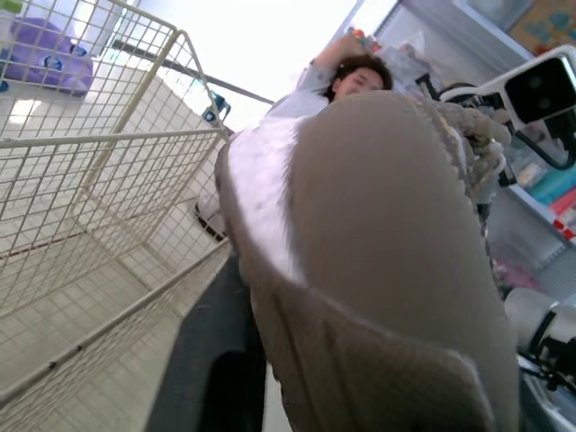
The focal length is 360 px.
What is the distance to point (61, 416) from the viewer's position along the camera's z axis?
23.9 centimetres

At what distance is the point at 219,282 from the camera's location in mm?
73

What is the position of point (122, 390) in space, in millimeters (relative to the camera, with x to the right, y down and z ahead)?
(-131, 138, 278)

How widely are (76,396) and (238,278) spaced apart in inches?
10.21

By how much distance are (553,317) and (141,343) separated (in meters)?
0.399

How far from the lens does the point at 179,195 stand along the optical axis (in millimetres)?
364

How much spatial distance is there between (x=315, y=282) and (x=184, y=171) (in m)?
0.311

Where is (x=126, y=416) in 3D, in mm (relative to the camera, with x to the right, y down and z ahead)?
(-123, 152, 265)

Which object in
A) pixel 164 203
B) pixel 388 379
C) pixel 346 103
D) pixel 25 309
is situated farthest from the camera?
pixel 164 203

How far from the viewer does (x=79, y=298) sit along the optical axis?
310mm

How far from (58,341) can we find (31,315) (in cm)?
2.9

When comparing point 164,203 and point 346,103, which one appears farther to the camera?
point 164,203

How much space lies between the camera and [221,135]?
0.314m

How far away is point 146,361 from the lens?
0.308 meters

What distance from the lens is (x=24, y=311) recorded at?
0.893ft

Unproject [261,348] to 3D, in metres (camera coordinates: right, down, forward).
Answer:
(-0.005, 0.026, 0.068)

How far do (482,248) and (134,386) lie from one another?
30.1 centimetres

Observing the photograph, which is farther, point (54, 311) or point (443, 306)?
point (54, 311)

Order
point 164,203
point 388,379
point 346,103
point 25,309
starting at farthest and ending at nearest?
point 164,203, point 25,309, point 346,103, point 388,379

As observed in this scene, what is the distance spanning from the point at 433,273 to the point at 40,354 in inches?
11.93

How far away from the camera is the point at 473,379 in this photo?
53mm

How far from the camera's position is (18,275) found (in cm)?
28.2

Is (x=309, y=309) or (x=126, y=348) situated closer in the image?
(x=309, y=309)
